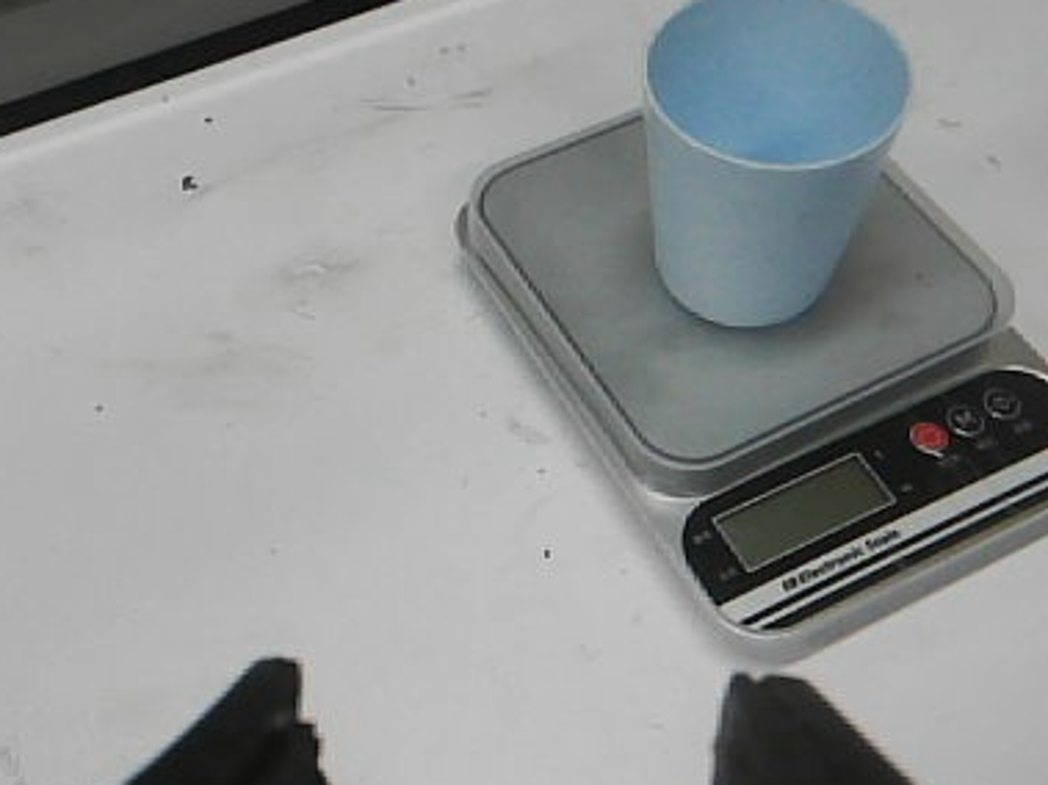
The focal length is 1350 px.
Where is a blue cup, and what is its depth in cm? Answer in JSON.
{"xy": [778, 89], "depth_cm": 42.0}
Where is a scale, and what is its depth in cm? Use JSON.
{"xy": [828, 462], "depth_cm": 42.4}
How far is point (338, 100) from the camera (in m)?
0.56
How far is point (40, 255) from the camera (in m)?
0.51
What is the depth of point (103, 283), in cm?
49.9
